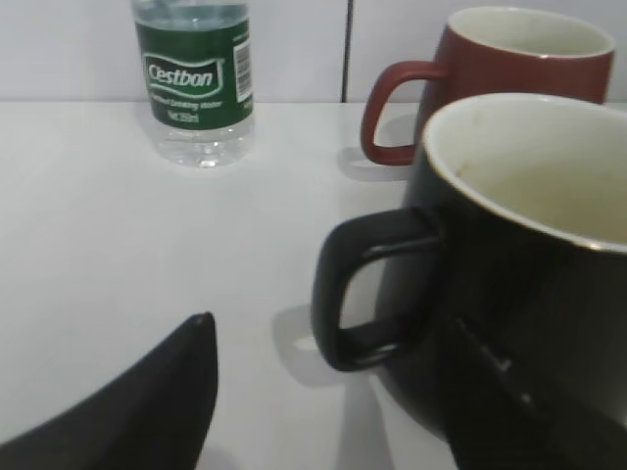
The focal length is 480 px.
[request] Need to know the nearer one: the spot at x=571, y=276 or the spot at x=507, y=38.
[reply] spot at x=571, y=276
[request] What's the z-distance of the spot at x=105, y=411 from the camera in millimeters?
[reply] 76
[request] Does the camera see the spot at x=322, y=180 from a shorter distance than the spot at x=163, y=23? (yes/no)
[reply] No
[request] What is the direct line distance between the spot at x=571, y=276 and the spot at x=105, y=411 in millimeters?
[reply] 93
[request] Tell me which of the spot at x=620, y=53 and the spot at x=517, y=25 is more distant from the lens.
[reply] spot at x=620, y=53
